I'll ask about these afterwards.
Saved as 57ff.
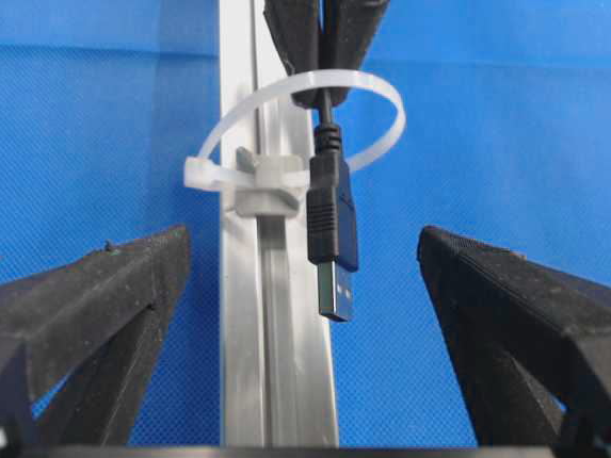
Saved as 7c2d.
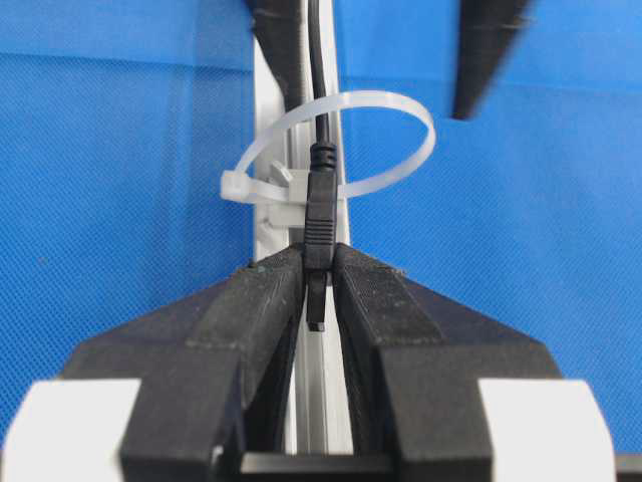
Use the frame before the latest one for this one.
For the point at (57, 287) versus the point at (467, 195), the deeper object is the point at (467, 195).
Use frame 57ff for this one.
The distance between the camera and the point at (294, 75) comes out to 161 mm.
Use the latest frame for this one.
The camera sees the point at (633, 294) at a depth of 230 mm.
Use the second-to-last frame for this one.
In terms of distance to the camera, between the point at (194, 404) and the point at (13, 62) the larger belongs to the point at (13, 62).
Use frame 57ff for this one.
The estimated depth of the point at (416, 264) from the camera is 231 mm.
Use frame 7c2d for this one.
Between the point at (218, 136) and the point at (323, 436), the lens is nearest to the point at (323, 436).
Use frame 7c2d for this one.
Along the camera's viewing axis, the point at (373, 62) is 269 mm out.
